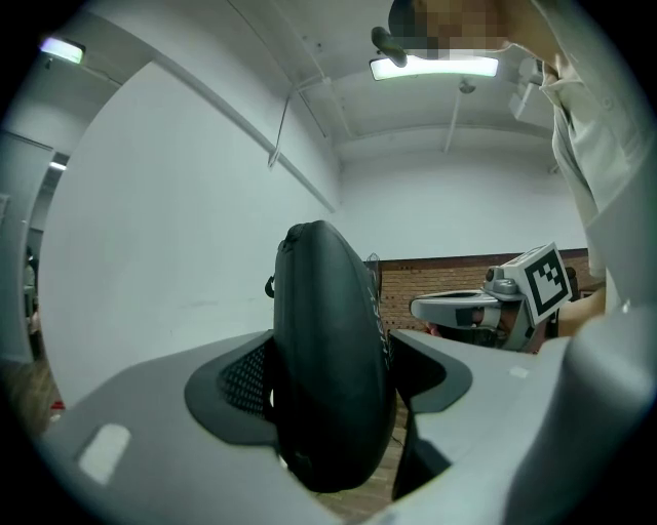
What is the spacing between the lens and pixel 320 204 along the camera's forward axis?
5.950ft

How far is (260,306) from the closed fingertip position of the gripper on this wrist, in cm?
93.9

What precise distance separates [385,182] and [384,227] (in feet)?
2.333

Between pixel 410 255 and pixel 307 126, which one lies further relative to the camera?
pixel 410 255

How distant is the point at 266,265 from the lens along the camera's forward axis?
0.981 metres

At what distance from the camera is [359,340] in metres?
0.083

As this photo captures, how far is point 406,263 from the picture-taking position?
2004 mm

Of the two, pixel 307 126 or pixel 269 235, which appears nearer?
pixel 269 235

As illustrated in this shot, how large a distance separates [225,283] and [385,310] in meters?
1.976

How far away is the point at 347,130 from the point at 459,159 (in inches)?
67.91

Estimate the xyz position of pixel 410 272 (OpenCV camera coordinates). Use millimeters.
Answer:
(1092, 156, 1972)

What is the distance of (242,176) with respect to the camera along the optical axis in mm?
794

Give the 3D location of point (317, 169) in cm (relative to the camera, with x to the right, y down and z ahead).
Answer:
(-14.0, -104.5, 161.9)

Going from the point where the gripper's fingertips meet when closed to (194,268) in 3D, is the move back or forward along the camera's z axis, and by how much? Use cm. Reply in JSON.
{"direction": "forward", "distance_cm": 44.3}

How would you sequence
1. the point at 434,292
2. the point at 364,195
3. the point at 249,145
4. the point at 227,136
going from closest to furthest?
the point at 227,136 → the point at 249,145 → the point at 434,292 → the point at 364,195

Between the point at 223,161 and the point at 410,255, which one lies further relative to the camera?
the point at 410,255

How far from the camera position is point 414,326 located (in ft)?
6.134

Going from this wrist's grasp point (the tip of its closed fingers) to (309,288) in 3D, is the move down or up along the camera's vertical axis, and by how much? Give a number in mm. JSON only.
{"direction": "up", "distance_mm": 36}

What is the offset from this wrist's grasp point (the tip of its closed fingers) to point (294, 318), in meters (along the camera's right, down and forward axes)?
(-0.030, -0.017, -0.017)

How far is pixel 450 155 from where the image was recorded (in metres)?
1.724

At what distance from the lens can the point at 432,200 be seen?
1.803m

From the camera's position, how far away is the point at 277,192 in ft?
3.611

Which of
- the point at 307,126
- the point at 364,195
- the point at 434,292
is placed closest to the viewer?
the point at 307,126

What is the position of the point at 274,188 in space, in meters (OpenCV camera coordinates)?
(-0.416, -0.549, 1.067)

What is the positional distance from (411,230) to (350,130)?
5.255ft

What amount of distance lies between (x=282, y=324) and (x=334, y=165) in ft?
8.111

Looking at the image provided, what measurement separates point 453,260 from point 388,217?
3.481 ft
